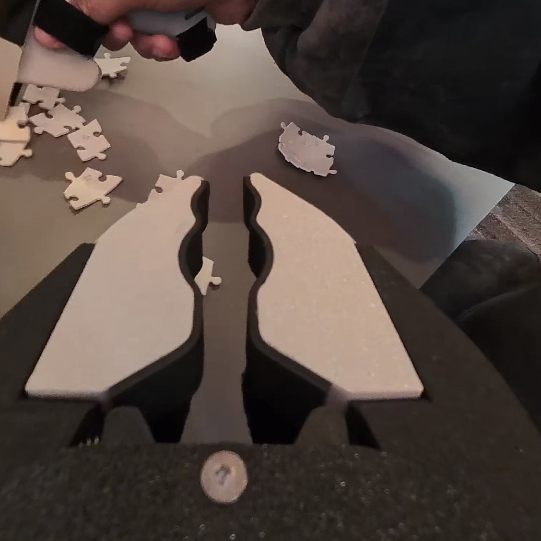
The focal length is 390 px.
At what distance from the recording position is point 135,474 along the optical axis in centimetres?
5.2

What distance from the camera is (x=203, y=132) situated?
31.7 centimetres

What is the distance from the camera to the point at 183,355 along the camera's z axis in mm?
71

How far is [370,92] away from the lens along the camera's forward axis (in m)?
0.246

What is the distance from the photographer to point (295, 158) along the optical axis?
1.120 feet

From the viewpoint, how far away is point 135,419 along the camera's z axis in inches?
2.38

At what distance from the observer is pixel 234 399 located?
0.226m

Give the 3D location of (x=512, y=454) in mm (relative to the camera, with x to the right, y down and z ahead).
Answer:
(33, 25, 64)

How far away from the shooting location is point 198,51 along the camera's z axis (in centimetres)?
24.1

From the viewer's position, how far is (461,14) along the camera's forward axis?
205 millimetres
